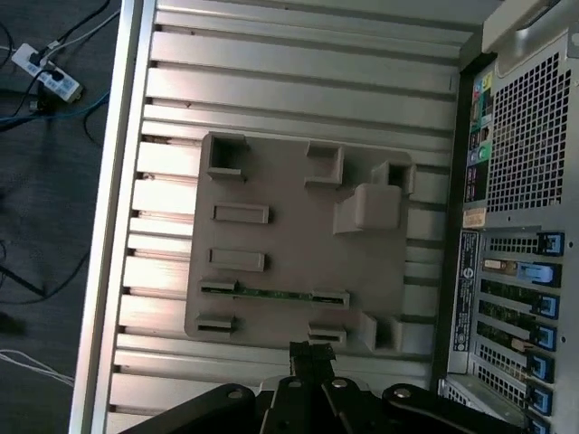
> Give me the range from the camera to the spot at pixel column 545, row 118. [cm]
25.9 cm
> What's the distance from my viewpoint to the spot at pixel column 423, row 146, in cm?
37.9 cm
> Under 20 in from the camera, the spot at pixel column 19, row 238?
No
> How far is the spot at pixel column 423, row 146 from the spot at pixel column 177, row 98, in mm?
265 mm
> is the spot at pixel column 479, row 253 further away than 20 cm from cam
Yes
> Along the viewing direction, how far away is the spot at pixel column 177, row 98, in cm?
37.5 cm
